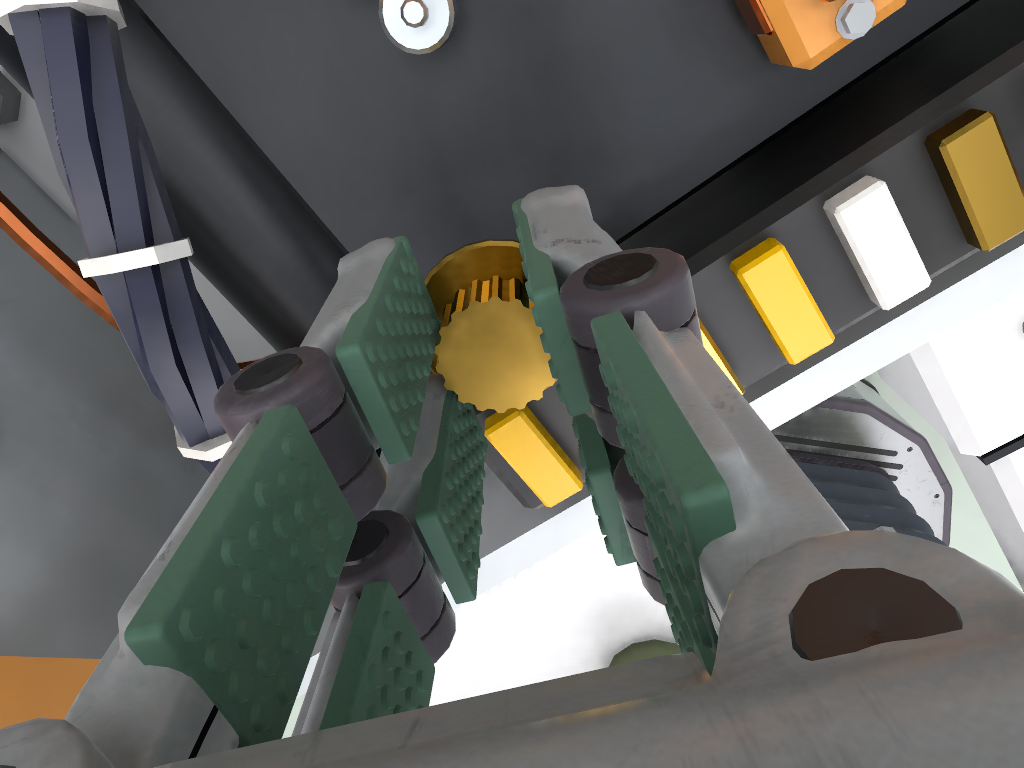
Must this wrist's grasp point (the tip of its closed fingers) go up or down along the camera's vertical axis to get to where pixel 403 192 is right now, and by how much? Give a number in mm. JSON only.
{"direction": "up", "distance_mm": 49}

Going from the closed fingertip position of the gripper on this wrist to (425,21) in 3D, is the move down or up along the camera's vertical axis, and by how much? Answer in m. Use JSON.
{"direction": "up", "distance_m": 0.074}

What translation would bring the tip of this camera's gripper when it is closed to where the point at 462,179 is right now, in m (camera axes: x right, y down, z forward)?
(-0.011, -0.052, 0.057)

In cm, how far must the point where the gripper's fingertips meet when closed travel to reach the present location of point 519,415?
5.2

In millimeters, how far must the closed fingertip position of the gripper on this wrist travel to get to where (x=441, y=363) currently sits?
13

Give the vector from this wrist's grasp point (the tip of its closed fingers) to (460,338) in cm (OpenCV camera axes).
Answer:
(-0.7, -0.7, 0.3)

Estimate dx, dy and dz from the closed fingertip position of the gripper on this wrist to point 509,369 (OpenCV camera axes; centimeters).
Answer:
(0.2, -0.1, 0.6)

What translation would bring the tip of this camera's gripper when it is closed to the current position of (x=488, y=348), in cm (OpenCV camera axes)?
(-0.2, -0.5, 0.4)

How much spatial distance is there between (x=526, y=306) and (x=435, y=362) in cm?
3.0

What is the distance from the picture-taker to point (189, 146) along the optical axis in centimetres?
28.7

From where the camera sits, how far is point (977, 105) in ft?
0.511

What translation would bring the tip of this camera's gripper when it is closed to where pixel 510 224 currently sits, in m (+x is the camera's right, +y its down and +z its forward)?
(0.002, -0.041, 0.062)

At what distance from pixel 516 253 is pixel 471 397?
0.098 feet

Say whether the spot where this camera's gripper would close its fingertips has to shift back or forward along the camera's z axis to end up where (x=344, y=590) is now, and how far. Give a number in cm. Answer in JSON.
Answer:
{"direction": "back", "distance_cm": 2.9}

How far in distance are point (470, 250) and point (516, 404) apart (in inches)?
1.24

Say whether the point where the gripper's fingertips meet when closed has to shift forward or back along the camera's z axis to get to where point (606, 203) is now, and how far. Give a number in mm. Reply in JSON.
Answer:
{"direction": "forward", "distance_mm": 60}

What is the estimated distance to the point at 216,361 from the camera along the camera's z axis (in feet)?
0.639

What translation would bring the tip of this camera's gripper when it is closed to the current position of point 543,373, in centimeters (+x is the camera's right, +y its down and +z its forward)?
(0.8, -0.1, 0.7)

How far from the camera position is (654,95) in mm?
177

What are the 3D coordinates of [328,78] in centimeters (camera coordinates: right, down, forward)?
(-4.5, -7.5, 17.4)
